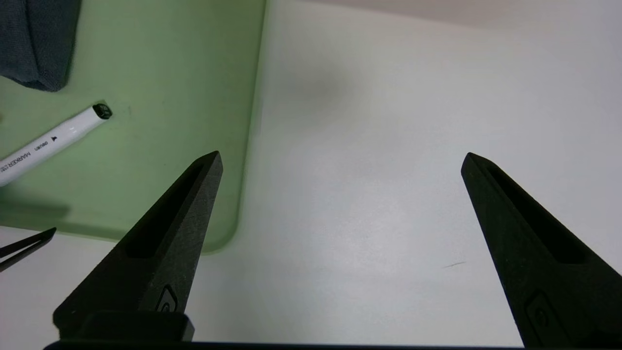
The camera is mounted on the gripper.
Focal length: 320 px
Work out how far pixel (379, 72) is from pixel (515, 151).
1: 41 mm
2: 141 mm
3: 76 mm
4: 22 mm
2
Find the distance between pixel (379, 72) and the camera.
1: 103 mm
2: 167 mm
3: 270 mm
3
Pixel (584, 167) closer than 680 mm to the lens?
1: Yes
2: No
1
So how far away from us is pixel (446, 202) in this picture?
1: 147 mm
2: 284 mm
2
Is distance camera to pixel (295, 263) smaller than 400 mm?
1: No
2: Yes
2
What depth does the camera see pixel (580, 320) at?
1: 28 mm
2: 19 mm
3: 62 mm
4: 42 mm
3
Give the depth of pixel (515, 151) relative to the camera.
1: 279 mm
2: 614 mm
1
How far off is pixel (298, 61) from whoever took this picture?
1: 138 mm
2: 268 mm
2
